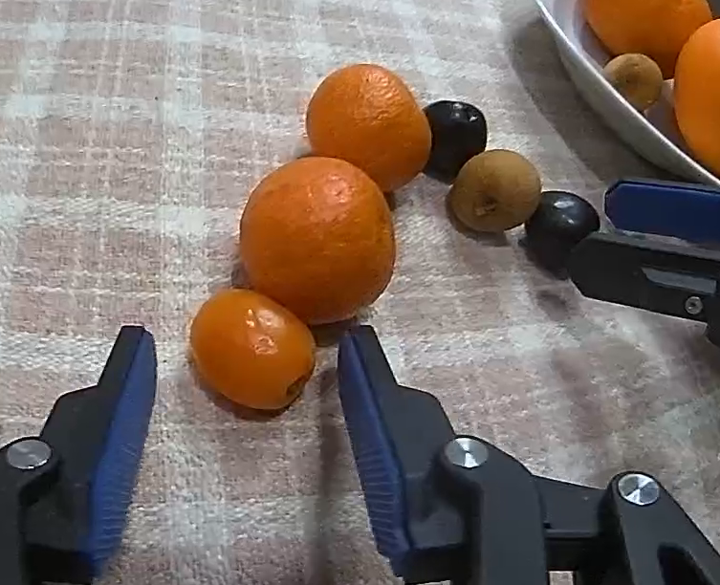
Operator: Pick the farther one: pixel (170, 441) or pixel (456, 231).
Robot: Pixel (456, 231).
Operator: I want the depth gap: how far behind pixel (220, 455) is pixel (455, 132) (centimetres)?
Robot: 5.4 centimetres.
Operator: Does pixel (512, 377) lie farther from the camera than pixel (359, 510)?
Robot: Yes.
Operator: How far does pixel (587, 250) lie from the point of view of this shot (centimetres)?
Robot: 15.5 centimetres.
Operator: Next, the distance between pixel (587, 250) and pixel (359, 510). [centimetres]
Robot: 9.0 centimetres.
